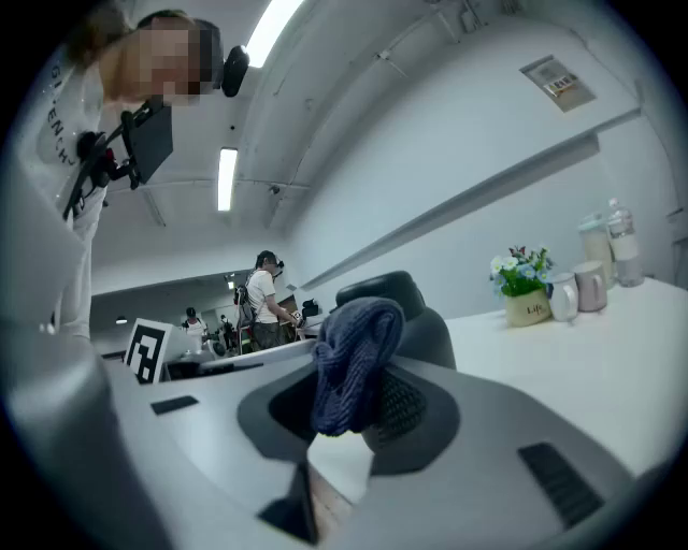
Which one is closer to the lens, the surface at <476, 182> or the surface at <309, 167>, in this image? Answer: the surface at <476, 182>
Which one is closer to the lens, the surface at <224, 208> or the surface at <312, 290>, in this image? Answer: the surface at <224, 208>
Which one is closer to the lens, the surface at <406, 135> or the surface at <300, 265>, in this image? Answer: the surface at <406, 135>
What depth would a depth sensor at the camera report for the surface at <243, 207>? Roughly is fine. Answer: 2.8 metres
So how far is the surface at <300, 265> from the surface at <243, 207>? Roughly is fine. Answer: 1.7 metres
